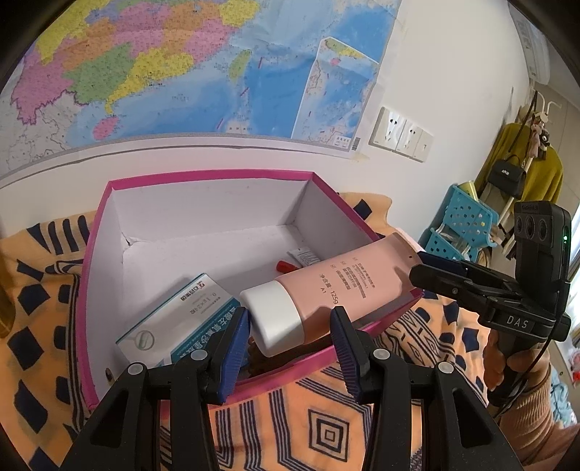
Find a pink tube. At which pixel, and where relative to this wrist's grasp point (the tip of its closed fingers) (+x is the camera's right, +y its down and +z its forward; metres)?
(337,286), offset (0.029, -0.014, 0.004)

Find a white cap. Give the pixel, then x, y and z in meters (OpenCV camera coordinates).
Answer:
(272, 315), at (-0.010, 0.032, 0.112)

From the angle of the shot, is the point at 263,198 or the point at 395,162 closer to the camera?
the point at 263,198

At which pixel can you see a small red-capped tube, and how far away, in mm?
(297, 259), 329 mm

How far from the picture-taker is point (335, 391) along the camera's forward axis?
205 mm

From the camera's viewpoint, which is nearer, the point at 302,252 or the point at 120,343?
the point at 120,343

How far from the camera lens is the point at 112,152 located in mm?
198

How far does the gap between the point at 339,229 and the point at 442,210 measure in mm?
773

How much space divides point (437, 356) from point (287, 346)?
0.290 meters

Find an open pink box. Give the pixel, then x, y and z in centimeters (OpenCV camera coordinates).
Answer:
(203, 178), at (-10.9, -9.5, 25.4)

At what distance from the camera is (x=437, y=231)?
791 mm

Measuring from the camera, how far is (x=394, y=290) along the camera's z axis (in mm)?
152

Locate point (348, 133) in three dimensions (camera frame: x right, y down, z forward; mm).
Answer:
(104, -218, 356)

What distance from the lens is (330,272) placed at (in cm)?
14.1

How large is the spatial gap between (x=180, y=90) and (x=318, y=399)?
38.7cm

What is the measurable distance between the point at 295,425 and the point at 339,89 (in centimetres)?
45.3

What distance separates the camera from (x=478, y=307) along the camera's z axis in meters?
0.108

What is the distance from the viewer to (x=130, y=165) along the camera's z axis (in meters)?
0.225

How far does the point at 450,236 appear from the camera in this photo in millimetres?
755

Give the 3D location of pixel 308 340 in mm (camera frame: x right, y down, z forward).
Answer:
(10, 50, 123)
